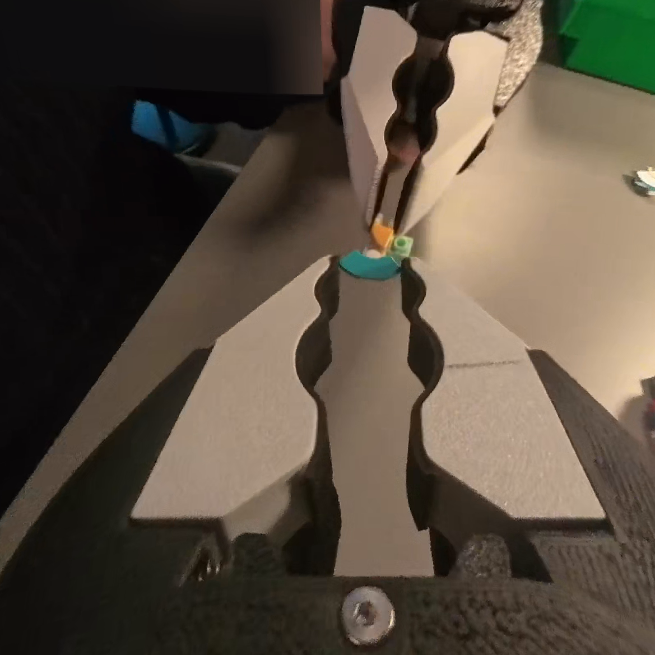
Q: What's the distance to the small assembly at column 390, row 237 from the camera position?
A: 0.160 m
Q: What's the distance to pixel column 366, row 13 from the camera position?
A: 0.185 m
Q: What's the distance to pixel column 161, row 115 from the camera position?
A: 1.143 m
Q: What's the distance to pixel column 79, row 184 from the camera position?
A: 0.232 m
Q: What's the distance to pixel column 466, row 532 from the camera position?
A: 0.070 m
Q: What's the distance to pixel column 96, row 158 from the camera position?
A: 0.241 m
